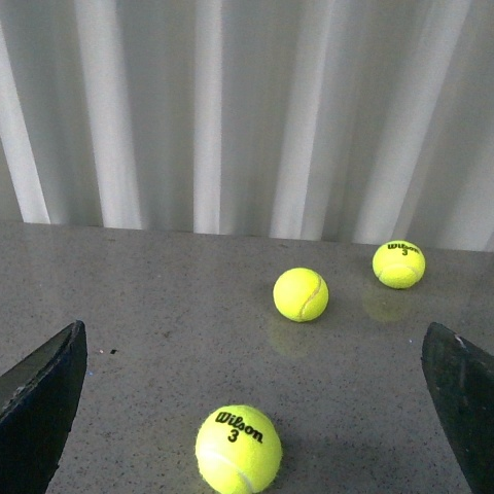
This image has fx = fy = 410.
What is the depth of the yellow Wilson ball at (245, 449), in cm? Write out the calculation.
Real size ≈ 6.8 cm
Endpoints: (195, 449), (282, 449)
Apparent size = 282 - 195 = 87 px
Depth = focal length · real size / apparent size = 410 · 6.8 / 87 = 32.0 cm
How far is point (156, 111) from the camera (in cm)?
60.8
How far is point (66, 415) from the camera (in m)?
0.089
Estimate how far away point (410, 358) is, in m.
0.464
